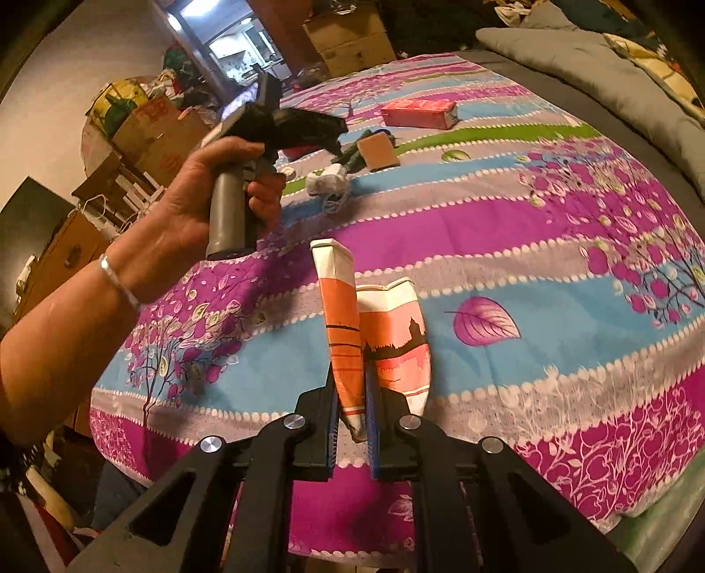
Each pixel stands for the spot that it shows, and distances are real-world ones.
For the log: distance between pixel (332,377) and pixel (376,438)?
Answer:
3.6 cm.
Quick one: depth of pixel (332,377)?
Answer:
10.2 cm.
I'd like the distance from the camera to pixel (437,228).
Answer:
24.3 cm.
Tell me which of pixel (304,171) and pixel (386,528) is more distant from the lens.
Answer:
Pixel (304,171).
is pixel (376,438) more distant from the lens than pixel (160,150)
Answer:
No.
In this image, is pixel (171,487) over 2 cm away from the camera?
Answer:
Yes.
